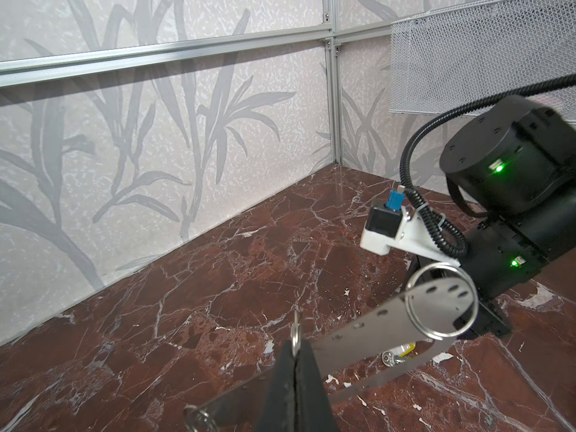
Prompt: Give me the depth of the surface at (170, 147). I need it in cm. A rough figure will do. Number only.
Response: 58

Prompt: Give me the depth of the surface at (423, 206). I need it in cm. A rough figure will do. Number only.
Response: 21

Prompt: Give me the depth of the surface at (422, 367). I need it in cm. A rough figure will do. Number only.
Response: 31

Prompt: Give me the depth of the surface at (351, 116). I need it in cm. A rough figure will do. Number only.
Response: 83

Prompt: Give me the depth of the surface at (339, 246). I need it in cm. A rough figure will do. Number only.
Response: 53

